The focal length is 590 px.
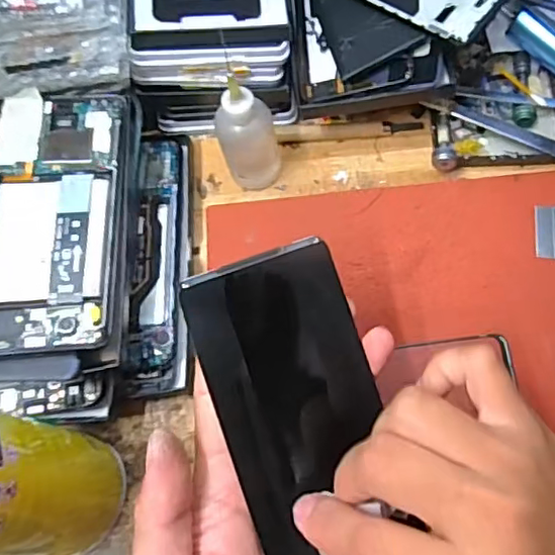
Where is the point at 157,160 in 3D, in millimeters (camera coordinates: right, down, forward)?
(-80, -82, 417)

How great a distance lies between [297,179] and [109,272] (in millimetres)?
142

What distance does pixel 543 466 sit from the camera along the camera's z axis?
226mm

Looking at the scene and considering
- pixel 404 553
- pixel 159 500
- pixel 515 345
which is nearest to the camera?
pixel 404 553

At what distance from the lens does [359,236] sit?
1.297ft

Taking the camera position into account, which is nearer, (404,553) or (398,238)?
(404,553)

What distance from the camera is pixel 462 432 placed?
22.7cm

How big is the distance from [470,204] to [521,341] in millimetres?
98

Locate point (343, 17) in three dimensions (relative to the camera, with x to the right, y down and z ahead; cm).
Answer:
(4.3, -17.3, 37.7)

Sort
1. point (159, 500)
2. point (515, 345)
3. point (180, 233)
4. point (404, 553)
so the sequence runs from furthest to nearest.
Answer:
point (180, 233) → point (515, 345) → point (159, 500) → point (404, 553)

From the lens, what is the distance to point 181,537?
0.257 m

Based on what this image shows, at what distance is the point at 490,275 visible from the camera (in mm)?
375

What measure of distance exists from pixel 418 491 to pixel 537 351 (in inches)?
6.86

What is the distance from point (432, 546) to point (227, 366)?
0.361 feet

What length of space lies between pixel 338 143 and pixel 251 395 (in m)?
0.218

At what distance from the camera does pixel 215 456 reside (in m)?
0.273

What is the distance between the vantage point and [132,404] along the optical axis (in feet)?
1.250

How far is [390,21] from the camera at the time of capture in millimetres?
357

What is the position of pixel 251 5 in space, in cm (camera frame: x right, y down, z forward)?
(-1.7, -17.5, 37.2)

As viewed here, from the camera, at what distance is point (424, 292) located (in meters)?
0.379

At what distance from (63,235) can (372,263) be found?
18.4 centimetres

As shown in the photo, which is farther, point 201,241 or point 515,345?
point 201,241

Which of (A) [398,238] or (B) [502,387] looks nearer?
(B) [502,387]
